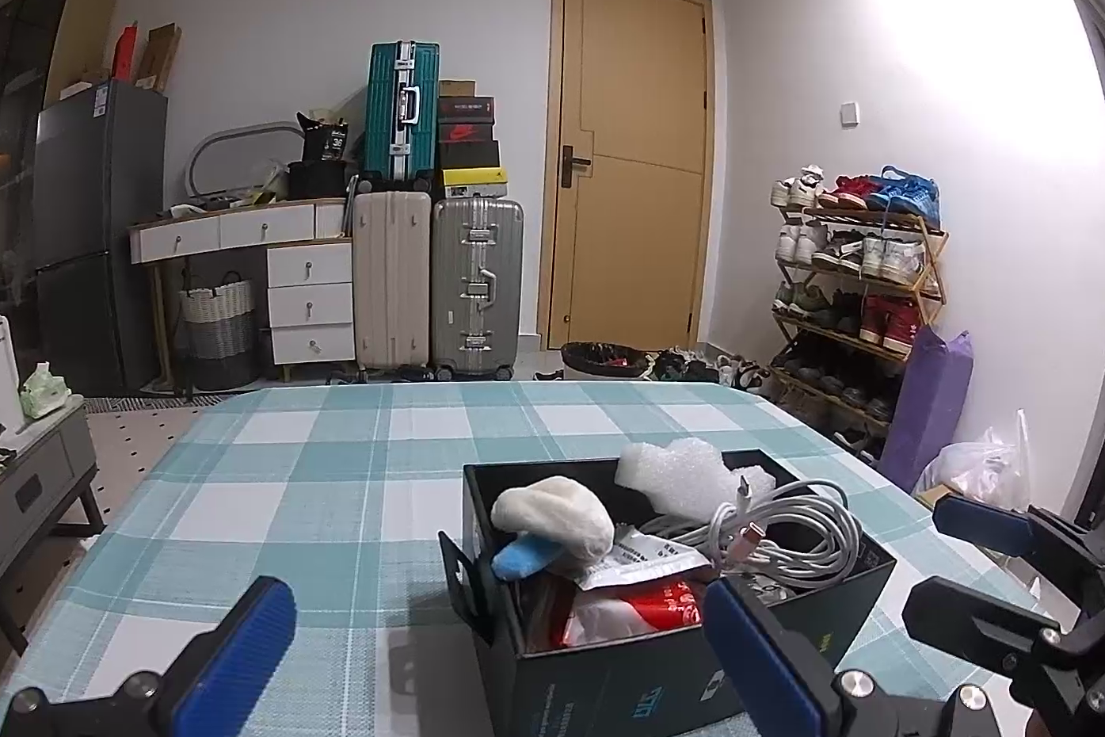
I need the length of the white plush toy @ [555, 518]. 4.1cm
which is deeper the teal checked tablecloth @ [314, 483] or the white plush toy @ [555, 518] the teal checked tablecloth
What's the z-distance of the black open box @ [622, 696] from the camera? 14.3cm
